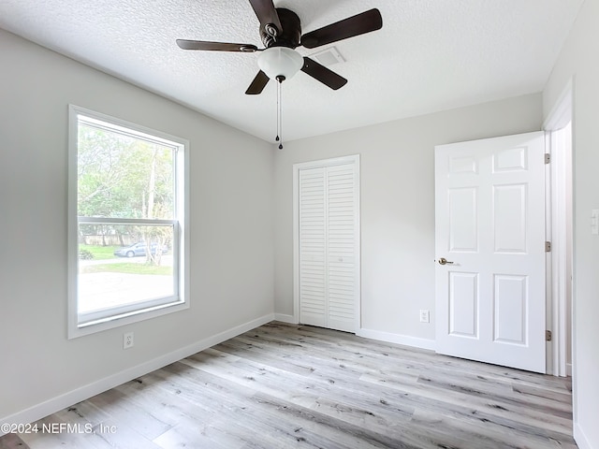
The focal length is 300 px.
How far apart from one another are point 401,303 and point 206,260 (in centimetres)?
217

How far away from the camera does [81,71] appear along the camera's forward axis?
7.23 feet

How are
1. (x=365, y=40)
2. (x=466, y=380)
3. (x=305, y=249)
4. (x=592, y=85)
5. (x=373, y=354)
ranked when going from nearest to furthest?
(x=592, y=85) < (x=365, y=40) < (x=466, y=380) < (x=373, y=354) < (x=305, y=249)

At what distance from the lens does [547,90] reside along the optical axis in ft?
8.17

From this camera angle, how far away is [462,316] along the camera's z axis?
2871 mm

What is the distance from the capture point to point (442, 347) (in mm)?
2959

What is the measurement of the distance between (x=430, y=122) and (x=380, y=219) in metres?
1.15

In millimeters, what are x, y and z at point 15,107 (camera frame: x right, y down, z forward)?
(-1801, -745, 1894)

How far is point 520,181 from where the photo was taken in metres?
2.63

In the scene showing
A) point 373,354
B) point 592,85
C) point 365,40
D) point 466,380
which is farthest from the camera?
point 373,354

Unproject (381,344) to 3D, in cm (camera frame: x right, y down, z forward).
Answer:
(89, 131, 326)

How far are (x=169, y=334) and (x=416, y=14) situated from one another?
313 centimetres

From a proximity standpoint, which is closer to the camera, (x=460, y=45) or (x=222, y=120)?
(x=460, y=45)

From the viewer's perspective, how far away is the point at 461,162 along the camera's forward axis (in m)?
2.89

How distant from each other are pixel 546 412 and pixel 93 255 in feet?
11.2

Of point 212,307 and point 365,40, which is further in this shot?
point 212,307

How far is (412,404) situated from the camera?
6.96 feet

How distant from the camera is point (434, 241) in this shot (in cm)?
307

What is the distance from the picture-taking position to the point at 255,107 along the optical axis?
2975 mm

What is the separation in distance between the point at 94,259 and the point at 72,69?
4.59 ft

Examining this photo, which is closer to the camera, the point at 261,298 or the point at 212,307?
the point at 212,307

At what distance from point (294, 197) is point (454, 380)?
2.65m

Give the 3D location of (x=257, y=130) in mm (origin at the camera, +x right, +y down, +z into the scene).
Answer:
(-510, -1152, 3658)
